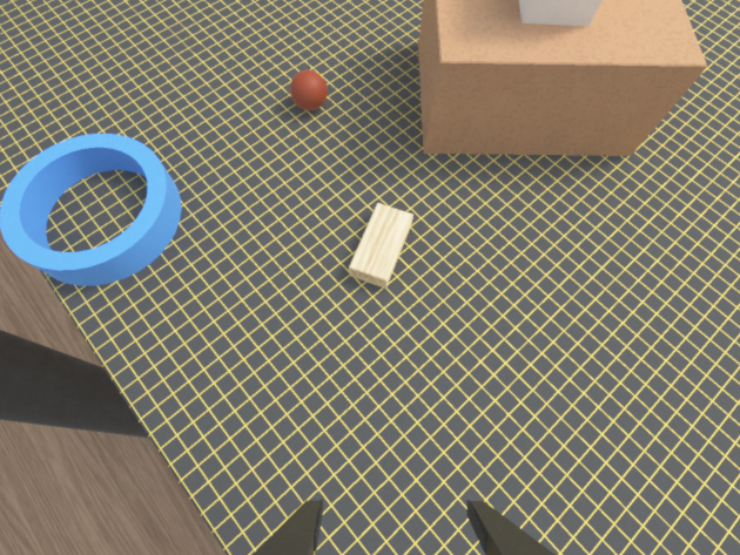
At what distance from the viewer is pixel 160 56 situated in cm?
35.1

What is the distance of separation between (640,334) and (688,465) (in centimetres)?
7.3

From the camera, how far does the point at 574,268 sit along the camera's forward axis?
28.2 centimetres

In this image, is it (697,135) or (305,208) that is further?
(697,135)

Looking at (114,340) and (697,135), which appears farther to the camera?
(697,135)

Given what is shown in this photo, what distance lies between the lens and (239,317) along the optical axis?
0.267m

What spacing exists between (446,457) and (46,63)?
0.412m

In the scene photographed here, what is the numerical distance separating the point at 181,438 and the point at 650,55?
0.335m

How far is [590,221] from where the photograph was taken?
29.6 centimetres

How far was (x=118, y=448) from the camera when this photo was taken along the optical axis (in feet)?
3.008

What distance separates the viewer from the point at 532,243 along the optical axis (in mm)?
289

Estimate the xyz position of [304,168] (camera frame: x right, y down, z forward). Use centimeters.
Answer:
(-4.6, -7.7, 31.0)

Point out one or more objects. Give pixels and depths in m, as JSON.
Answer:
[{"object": "block", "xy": [381, 245], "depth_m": 0.272}, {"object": "ball", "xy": [308, 89], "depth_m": 0.308}, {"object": "box", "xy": [551, 76], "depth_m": 0.252}]

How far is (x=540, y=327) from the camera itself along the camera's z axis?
26.6 cm

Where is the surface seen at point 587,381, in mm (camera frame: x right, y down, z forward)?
(126, 60, 254)

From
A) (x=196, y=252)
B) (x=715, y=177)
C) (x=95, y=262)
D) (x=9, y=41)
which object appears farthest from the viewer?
(x=9, y=41)

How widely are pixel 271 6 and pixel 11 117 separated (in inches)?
8.62

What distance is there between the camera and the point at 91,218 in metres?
0.293
